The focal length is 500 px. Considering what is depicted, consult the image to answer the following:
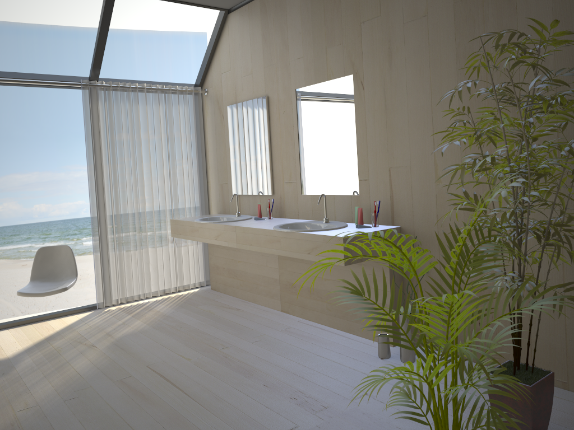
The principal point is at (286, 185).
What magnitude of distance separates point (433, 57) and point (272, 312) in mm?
2412

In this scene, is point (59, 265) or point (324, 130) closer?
point (324, 130)

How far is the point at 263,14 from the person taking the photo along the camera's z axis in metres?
4.32

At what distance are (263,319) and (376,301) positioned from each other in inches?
92.9

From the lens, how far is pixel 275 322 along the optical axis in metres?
3.90

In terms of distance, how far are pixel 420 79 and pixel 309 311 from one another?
6.37 ft

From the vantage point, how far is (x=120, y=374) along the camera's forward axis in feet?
9.98

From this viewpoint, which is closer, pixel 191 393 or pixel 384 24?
pixel 191 393

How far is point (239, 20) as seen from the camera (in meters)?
4.63

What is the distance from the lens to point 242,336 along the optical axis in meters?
3.60

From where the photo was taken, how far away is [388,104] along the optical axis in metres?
3.29

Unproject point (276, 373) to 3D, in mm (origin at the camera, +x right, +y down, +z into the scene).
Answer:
(-64, 1109, 2917)

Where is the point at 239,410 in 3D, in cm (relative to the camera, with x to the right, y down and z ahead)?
(-24, 113, 249)

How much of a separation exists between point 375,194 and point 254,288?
64.3 inches

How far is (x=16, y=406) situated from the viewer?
8.79 feet

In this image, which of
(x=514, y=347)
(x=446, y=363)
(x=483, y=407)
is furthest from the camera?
(x=514, y=347)

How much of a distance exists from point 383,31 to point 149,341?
274cm

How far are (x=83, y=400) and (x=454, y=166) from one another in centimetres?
230

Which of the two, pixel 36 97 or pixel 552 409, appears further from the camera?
pixel 36 97

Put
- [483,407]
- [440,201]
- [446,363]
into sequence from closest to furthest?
[483,407]
[446,363]
[440,201]

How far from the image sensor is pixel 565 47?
2409 mm

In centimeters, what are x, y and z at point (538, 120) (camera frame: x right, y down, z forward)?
(96, -25, 189)

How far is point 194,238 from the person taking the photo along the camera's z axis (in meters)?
4.48
